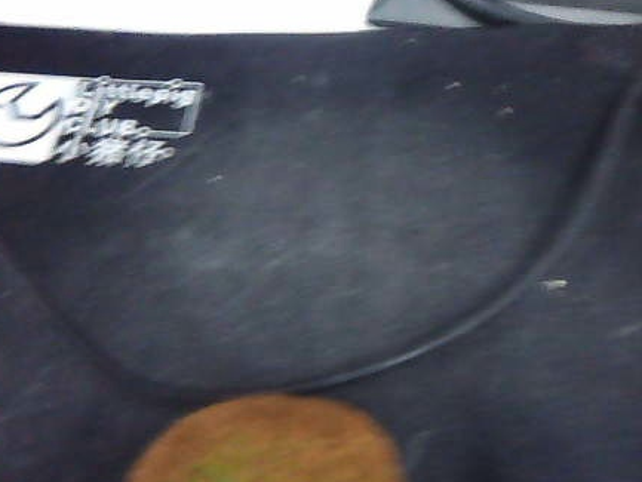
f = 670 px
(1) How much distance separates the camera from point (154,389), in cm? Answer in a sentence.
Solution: From where the picture was taken, point (154,389) is about 17.2 cm away.
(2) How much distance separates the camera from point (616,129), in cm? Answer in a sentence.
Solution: From where the picture was taken, point (616,129) is about 19.9 cm away.
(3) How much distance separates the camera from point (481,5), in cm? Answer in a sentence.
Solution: From where the picture was taken, point (481,5) is about 23.2 cm away.
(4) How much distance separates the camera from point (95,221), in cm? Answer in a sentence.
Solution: From where the picture was taken, point (95,221) is about 20.3 cm away.
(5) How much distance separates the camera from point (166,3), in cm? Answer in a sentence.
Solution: From where the picture was taken, point (166,3) is about 25.3 cm away.
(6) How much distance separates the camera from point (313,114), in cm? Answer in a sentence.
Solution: From where the picture was taken, point (313,114) is about 21.6 cm away.
